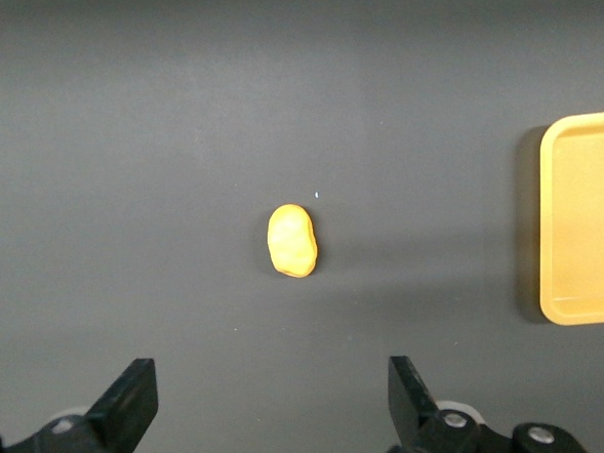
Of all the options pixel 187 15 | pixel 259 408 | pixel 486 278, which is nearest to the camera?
pixel 187 15

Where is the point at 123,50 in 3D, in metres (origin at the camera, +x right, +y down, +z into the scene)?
(-0.227, -0.223, 0.502)

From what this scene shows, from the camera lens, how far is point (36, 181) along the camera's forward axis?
0.531 meters

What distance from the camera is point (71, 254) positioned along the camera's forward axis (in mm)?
546

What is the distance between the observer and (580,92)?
49.6 centimetres

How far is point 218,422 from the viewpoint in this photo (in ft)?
1.906

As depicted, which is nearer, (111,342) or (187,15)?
(187,15)

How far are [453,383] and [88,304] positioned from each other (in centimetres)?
53.2

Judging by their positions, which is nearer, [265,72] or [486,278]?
[265,72]

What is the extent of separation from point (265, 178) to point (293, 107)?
3.88 inches

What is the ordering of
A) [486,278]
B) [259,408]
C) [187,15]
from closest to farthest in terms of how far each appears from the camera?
[187,15]
[486,278]
[259,408]

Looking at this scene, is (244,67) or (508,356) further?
(508,356)

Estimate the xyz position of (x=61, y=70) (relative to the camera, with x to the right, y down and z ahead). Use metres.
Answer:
(-0.310, -0.201, 0.508)

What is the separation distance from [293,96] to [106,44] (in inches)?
9.73

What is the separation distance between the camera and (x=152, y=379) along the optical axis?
0.479ft

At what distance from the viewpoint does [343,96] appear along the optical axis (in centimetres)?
50.5

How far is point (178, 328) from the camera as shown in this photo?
559mm

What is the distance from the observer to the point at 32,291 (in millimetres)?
555

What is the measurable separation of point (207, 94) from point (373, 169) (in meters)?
0.234

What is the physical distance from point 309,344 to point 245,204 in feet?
0.709

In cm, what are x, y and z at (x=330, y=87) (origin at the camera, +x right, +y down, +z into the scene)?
(3.6, -17.5, 50.4)

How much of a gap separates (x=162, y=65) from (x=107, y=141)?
12.4 centimetres

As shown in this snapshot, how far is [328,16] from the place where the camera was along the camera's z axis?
0.491 meters
